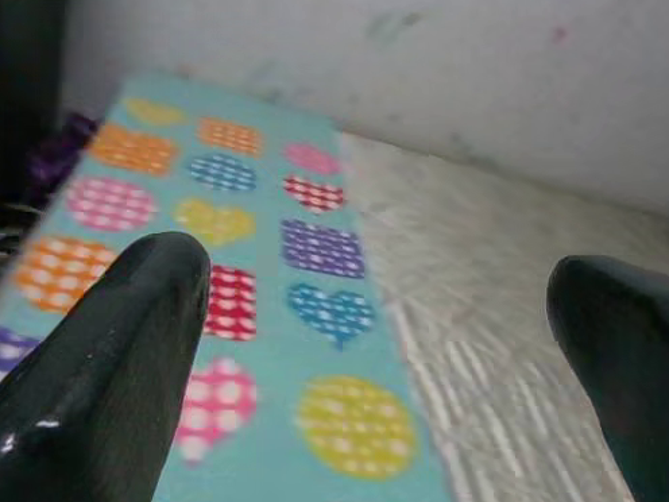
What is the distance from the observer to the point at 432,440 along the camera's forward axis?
595mm

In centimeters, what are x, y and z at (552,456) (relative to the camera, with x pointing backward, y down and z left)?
(-63.2, 23.6, -25.1)

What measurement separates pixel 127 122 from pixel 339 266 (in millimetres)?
466

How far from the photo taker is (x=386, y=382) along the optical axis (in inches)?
25.50

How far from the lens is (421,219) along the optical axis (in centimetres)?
106.0

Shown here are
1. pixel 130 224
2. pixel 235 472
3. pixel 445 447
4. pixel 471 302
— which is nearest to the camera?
pixel 235 472

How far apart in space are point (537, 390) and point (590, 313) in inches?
27.38

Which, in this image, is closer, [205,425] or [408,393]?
[205,425]

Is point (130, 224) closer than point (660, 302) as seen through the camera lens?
No

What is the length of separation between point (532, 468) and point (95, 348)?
2.091 feet

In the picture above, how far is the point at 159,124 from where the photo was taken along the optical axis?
3.263ft

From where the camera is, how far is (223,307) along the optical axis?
0.665m

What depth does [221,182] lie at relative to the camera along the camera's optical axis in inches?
35.74

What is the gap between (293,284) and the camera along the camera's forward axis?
0.749 metres

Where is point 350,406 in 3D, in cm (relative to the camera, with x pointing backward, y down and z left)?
(-59.8, 16.8, -1.7)

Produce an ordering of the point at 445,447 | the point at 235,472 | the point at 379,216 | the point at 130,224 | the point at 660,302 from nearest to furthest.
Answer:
the point at 660,302 → the point at 235,472 → the point at 445,447 → the point at 130,224 → the point at 379,216

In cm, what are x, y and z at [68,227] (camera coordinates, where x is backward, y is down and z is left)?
(-68.6, -3.0, 33.0)

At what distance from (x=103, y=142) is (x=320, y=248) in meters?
0.389

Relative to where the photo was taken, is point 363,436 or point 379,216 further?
point 379,216

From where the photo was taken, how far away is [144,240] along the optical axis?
94mm

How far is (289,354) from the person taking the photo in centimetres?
63.6

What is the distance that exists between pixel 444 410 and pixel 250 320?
251mm

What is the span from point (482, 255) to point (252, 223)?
438mm
